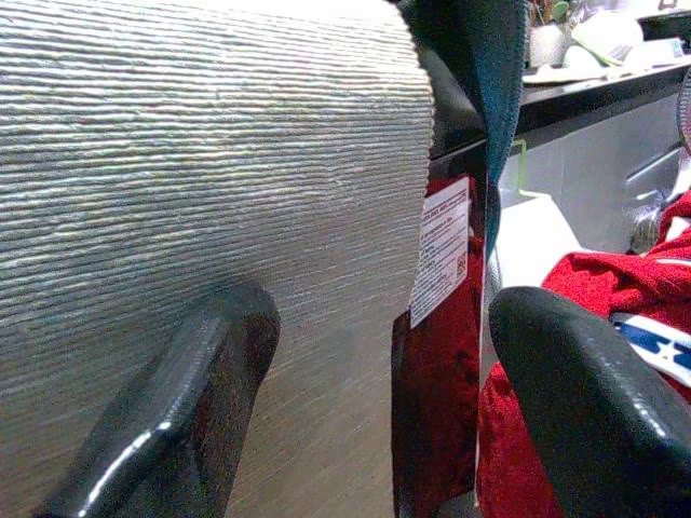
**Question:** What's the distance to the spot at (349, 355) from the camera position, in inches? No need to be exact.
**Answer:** 5 in from the camera.

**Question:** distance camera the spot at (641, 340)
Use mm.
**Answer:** 251 mm or so.

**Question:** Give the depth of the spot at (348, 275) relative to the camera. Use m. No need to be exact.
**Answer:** 0.13 m, roughly.

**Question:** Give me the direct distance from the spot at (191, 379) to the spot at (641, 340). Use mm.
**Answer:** About 269 mm, straight-line.

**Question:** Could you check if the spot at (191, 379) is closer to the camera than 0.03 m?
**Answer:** No.

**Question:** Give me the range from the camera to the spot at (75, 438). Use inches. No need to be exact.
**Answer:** Somewhere near 3 in.

